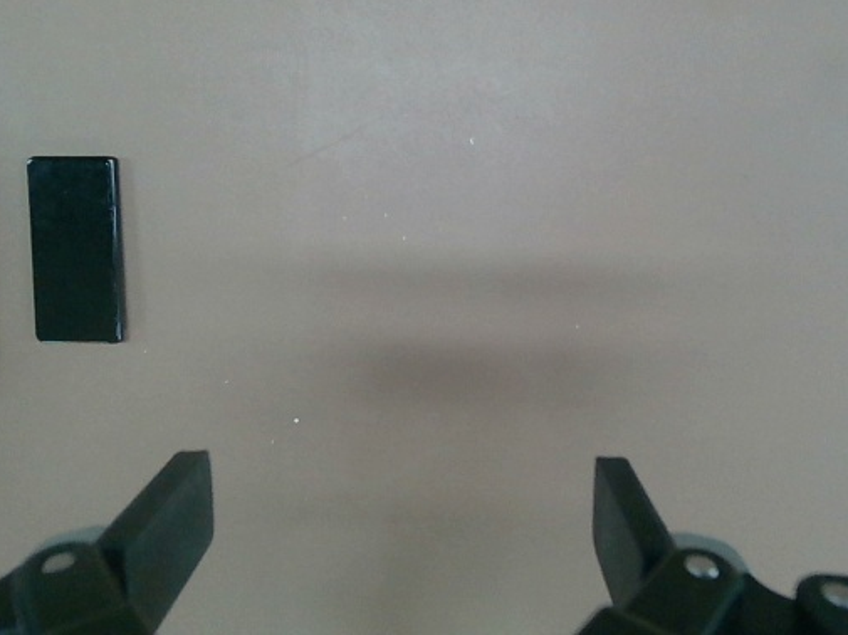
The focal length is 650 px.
| breadth of the phone at x=76, y=257 (cm) | 7 |
| the phone at x=76, y=257 longest visible dimension (cm) | 15 |
